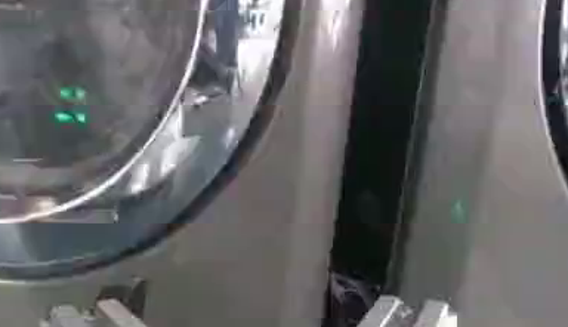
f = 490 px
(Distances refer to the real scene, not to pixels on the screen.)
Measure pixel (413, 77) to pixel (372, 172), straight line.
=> 9.8 cm.
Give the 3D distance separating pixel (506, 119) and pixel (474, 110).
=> 2.9 cm.
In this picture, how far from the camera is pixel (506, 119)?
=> 46.0 cm.
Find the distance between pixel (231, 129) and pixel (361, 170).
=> 13.8 cm.
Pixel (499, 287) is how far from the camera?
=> 48.6 cm.
